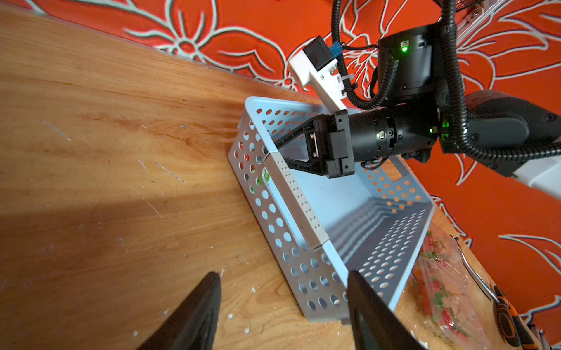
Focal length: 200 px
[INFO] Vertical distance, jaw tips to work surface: 9.8 centimeters
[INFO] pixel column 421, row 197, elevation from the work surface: 7.3 centimeters
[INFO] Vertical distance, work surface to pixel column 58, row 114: 0.0 centimeters
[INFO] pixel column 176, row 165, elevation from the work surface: 0.0 centimeters
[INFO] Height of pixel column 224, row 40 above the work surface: 3.1 centimeters
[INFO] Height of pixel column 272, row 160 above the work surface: 8.2 centimeters
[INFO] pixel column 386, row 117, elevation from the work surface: 14.2 centimeters
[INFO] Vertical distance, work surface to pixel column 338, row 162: 8.9 centimeters
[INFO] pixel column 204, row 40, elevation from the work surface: 1.9 centimeters
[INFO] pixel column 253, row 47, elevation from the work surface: 3.8 centimeters
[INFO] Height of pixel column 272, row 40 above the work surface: 6.2 centimeters
